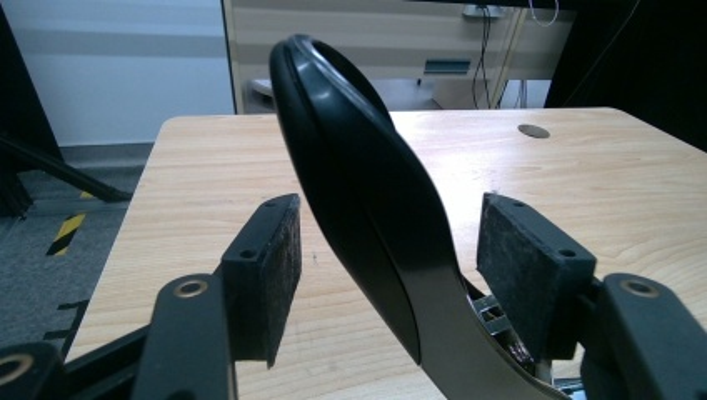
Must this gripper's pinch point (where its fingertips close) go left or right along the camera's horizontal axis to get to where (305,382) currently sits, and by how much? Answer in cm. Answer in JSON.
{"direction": "left", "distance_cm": 4.0}

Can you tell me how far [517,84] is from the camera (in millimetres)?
1717

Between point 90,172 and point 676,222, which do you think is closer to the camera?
point 676,222

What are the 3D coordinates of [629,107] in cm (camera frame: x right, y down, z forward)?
(105.2, -35.2, 137.3)

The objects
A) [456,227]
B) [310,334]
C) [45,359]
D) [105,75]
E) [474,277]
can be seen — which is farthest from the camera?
[105,75]

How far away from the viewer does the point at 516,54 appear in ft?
5.236

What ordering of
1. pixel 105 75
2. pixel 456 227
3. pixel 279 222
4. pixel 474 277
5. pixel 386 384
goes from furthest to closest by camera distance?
pixel 105 75, pixel 456 227, pixel 474 277, pixel 386 384, pixel 279 222

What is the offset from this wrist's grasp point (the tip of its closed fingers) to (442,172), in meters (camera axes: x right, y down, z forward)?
(0.100, -0.041, 0.336)

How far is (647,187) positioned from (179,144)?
0.597m

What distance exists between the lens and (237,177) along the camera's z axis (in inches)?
15.87

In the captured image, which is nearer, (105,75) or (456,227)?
(456,227)

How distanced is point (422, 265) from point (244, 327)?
3.7 cm

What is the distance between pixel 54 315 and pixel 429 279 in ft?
3.787

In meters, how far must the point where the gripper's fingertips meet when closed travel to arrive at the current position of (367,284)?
0.040

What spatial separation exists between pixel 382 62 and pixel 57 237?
4.373 ft

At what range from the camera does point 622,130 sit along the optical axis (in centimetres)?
60.7

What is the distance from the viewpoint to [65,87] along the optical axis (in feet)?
4.025

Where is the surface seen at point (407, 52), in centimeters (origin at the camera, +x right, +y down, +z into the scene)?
(22.7, -62.7, 154.0)

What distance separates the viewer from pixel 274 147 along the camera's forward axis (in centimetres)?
46.1

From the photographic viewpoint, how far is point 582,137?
1.878 feet

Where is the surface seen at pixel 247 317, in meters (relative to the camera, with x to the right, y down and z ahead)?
(-0.021, 0.023, 0.071)

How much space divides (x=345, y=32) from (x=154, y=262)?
4.476ft

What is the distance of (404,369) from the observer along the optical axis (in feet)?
0.794

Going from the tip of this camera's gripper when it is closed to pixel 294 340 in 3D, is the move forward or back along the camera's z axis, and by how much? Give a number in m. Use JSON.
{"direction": "forward", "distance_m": 0.139}

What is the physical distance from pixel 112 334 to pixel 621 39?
1597mm

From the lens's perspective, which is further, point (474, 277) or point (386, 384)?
point (474, 277)

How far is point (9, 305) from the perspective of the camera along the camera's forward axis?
906 millimetres
